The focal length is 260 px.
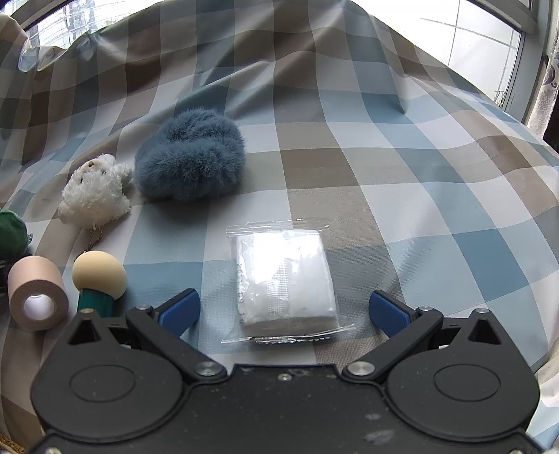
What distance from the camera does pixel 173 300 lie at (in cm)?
11.3

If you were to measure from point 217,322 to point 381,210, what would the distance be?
0.142 m

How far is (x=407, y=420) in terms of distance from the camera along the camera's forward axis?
0.040m

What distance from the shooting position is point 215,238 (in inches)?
6.86

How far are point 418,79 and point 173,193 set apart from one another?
0.422 m

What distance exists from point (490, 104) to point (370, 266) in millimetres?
463

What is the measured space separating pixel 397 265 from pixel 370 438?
0.134 metres

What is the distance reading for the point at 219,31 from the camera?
0.996 feet

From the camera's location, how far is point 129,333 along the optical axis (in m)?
0.079

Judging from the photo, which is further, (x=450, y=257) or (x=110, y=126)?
(x=110, y=126)

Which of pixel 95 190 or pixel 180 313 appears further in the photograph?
pixel 95 190

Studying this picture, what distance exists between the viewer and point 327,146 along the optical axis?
253 millimetres

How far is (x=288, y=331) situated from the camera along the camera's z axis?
12.3 cm

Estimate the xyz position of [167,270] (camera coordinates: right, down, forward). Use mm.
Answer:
(-76, 25, 156)

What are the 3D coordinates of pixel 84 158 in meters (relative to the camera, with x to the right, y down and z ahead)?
(-0.232, -0.083, 0.226)

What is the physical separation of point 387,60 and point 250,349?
430 mm

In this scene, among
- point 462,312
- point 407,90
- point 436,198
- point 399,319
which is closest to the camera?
point 399,319

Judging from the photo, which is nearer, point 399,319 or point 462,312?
point 399,319

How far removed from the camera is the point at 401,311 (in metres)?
0.099

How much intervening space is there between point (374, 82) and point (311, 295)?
335mm

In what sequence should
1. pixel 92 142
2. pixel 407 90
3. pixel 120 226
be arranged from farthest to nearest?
pixel 407 90, pixel 92 142, pixel 120 226

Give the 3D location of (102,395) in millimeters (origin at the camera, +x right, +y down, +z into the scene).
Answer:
(-43, 39, 41)

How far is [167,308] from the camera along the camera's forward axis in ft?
0.334
